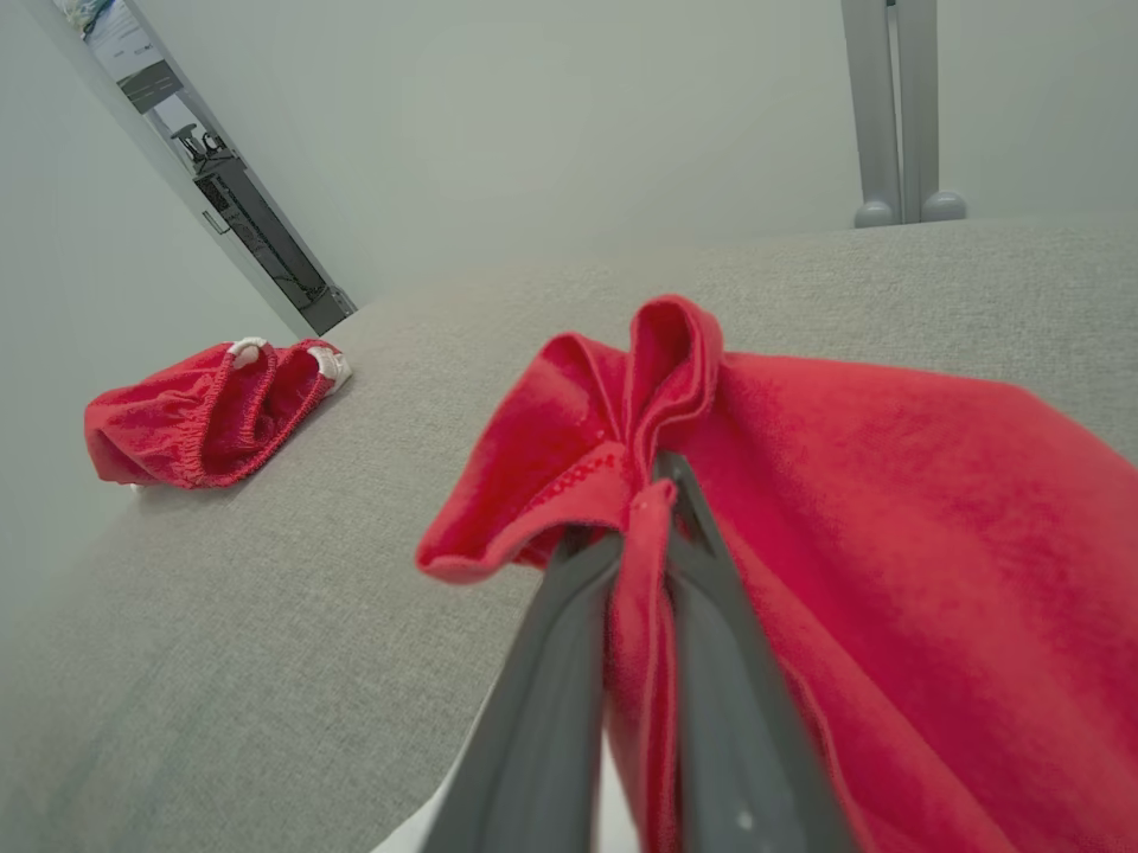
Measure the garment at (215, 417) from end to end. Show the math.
Actual size ~ 16.9 cm
Edges: (96, 469), (346, 362)
Apparent size = sqrt((346 - 96)**2 + (469 - 362)**2) = 272 px
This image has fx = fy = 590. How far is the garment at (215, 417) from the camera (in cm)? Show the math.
Distance = focal length * actual size / apparent size = 590 * 16.9 / 272 = 36.7 cm
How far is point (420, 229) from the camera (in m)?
0.938
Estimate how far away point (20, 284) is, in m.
0.645
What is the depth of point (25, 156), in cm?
63.7
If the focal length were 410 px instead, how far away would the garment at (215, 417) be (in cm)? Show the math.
Distance = focal length * actual size / apparent size = 410 * 16.9 / 272 = 25.5 cm
